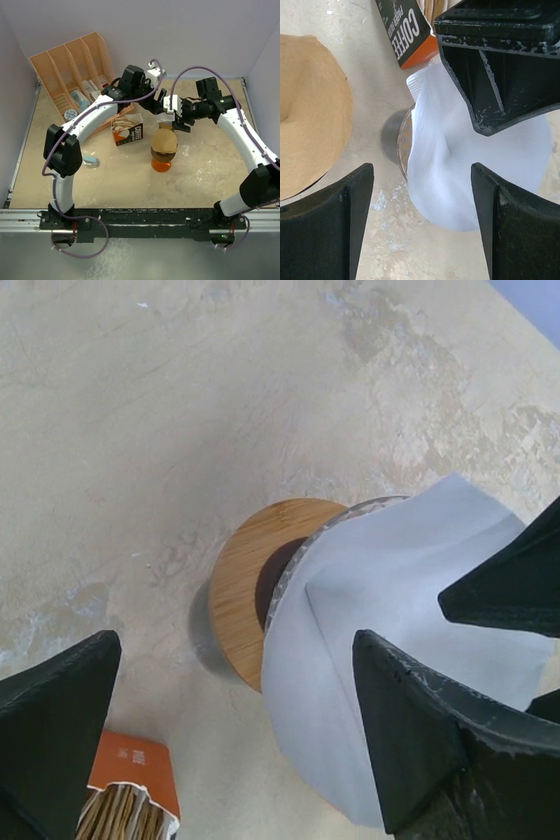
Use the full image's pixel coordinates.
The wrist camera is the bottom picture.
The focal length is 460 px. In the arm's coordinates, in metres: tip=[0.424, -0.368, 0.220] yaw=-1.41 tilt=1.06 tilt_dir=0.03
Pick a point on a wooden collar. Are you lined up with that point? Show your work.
Wooden collar: at (237, 584)
Where the gripper would land if lowered straight down: (185, 652)
Offset right in the picture: about 0.012 m
Offset up in the picture: about 0.028 m
Picture right, in the arm's axes = (cos(yaw), sin(yaw)) = (cos(-1.41), sin(-1.41)) = (0.160, -0.987)
Picture up, in the arm's axes = (-sin(yaw), cos(yaw)) = (0.987, 0.160)
Move = offset right * picture right + offset up * picture up = 0.012 * (0.160, -0.987) + 0.028 * (0.987, 0.160) = (0.030, -0.007) m
Target = tip + move = (0.424, -0.368) + (0.030, -0.007) = (0.454, -0.375) m
Length of the move = sqrt(0.030^2 + (-0.007)^2) = 0.031 m
Lined up (within 0.02 m)? 0.031 >= 0.02, so no
